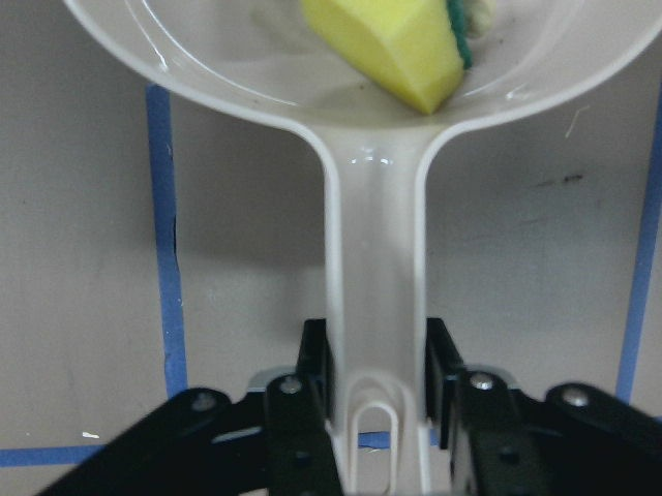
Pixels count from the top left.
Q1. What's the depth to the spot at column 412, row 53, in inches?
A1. 6.3 inches

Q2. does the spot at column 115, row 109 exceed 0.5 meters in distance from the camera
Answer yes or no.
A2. no

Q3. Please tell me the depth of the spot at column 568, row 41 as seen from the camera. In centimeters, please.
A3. 16.7 centimeters

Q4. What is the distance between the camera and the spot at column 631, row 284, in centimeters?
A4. 24.6 centimeters

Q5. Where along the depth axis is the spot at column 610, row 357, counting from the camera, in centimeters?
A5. 24.9 centimeters

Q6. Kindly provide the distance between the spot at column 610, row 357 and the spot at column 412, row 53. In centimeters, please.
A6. 19.2 centimeters

